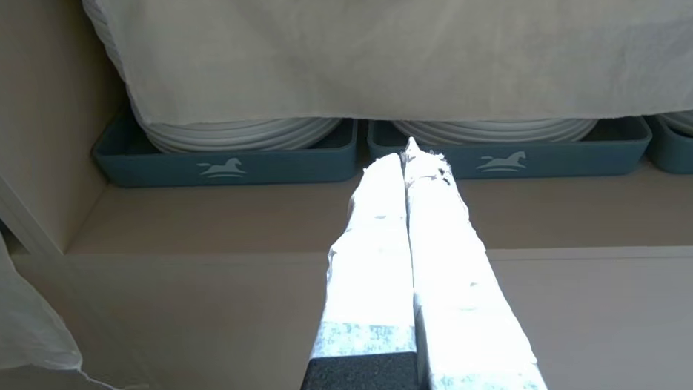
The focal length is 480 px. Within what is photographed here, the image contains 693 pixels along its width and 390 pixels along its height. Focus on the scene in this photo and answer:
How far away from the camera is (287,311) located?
45.9 centimetres

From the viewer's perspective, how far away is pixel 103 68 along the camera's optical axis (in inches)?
19.39

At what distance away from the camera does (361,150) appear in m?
0.457

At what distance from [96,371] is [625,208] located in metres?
0.592

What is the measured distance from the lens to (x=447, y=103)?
39.4 centimetres

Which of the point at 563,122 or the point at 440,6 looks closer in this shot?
the point at 440,6

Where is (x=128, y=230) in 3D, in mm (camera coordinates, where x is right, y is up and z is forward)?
(-196, -32, 438)

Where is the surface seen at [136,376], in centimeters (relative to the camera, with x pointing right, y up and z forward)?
(-24.5, -21.2, 56.7)

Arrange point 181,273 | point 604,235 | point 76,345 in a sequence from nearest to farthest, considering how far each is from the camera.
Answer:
point 604,235 < point 181,273 < point 76,345

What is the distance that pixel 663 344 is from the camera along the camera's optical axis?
47.4 centimetres

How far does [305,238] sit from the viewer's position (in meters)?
0.417

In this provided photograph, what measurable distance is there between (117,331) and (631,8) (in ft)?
1.785

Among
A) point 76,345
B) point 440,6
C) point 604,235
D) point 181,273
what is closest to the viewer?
point 440,6

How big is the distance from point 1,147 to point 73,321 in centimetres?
20.3

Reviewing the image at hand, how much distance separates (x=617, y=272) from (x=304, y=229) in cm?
27.4

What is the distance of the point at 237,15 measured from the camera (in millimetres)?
358

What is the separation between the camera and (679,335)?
0.462 m

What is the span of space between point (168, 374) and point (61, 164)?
0.893 feet

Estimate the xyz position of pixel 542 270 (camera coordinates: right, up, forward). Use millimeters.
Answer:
(168, -65, 400)

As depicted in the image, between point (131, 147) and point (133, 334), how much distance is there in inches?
7.62

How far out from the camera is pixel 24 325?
48.0 centimetres

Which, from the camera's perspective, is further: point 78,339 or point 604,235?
point 78,339

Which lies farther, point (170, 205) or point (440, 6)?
point (170, 205)
